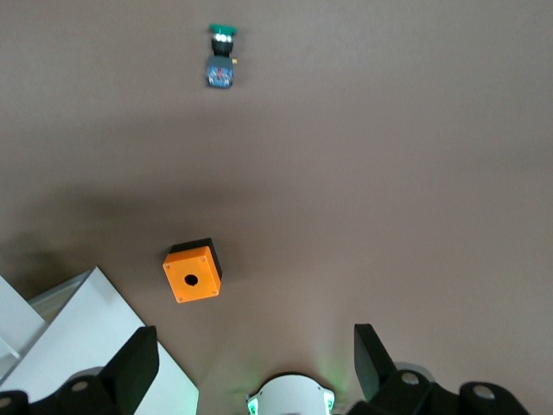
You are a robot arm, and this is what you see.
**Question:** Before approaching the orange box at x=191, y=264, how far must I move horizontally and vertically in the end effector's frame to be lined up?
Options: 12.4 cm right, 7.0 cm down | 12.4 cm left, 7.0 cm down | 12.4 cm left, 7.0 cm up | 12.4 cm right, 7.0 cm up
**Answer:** 12.4 cm left, 7.0 cm down

